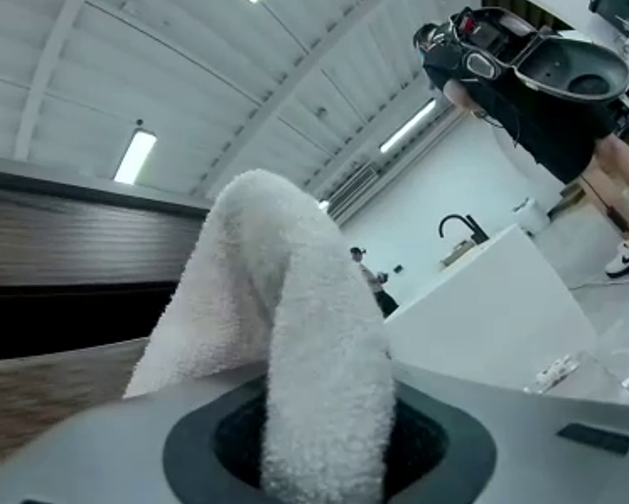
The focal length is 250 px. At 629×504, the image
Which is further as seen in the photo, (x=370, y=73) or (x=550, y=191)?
(x=550, y=191)

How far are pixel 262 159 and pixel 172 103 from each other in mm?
1439

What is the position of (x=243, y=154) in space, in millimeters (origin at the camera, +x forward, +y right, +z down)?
(2732, -815, -1110)

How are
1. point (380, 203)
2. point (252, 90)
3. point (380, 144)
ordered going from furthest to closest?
1. point (380, 203)
2. point (380, 144)
3. point (252, 90)

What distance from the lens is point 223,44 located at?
1734 mm

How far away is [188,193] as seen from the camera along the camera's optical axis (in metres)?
3.027

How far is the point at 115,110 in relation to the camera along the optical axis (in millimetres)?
1666

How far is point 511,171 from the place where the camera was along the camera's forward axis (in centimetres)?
388.3

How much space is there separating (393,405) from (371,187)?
5.309 m

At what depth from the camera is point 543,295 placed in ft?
2.488

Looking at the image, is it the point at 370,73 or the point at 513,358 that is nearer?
the point at 513,358

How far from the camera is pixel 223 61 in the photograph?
1.874m

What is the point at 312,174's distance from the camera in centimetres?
423.7

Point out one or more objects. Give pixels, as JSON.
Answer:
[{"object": "cloth", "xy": [297, 346]}]

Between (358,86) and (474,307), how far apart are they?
10.643 ft

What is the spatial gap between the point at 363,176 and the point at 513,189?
2.882 metres

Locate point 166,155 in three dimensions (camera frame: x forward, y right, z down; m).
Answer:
(2.386, -1.585, -0.999)

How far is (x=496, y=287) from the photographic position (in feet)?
2.809
